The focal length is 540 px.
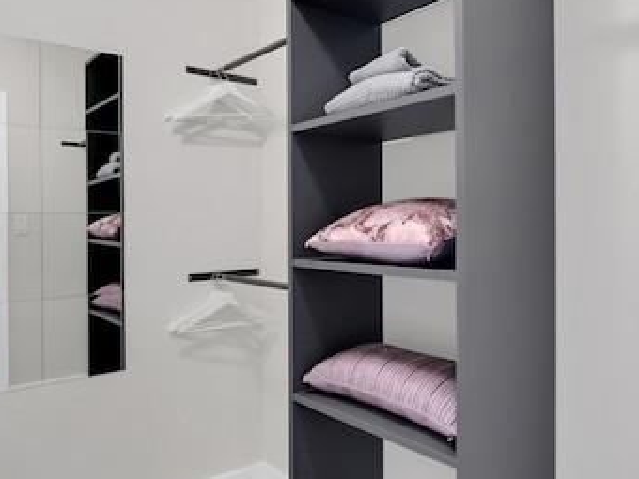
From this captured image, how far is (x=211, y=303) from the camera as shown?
2.30 metres

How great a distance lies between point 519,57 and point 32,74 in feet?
5.28

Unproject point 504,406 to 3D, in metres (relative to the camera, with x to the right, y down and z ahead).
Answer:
(0.40, 0.36, 1.24)

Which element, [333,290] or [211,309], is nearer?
[333,290]

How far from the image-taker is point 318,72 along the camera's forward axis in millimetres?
1636

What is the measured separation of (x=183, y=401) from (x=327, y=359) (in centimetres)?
95

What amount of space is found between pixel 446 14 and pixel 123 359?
170cm

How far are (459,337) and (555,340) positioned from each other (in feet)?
1.35

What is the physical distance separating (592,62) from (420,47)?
21.3 inches

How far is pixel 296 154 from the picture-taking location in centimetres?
159

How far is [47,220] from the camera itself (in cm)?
192

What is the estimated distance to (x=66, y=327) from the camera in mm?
1980

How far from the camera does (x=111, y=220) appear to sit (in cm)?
206

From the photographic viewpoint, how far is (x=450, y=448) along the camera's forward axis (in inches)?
48.7

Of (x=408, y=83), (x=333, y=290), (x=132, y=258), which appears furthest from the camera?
(x=132, y=258)

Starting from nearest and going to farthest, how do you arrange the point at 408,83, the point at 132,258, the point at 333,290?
the point at 408,83, the point at 333,290, the point at 132,258

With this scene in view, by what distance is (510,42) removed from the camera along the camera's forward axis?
4.01 ft

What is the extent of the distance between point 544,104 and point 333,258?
679 millimetres

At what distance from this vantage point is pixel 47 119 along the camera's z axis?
6.25 feet

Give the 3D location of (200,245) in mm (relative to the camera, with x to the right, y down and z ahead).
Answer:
(-521, 21, 2315)

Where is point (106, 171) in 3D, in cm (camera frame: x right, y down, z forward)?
(-83, -26, 204)

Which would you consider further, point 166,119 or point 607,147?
point 166,119
